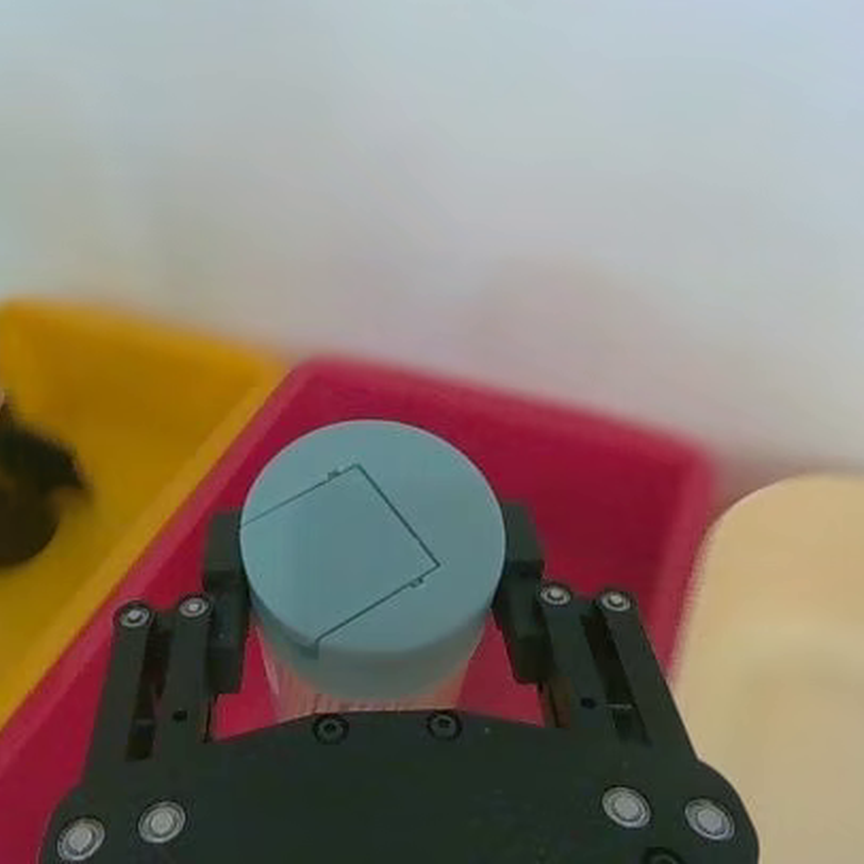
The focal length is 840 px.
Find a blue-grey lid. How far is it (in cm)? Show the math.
Position in the image: (371, 522)
Opposite edges: (372, 422), (372, 696)
Size in the image = 696 - 422 = 274 px
Real size ≈ 5.3 cm
Depth = focal length · real size / size in the image = 840 · 5.3 / 274 = 16.2 cm
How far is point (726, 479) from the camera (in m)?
0.337
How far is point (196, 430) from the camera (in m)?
0.428
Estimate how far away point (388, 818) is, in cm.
9.7
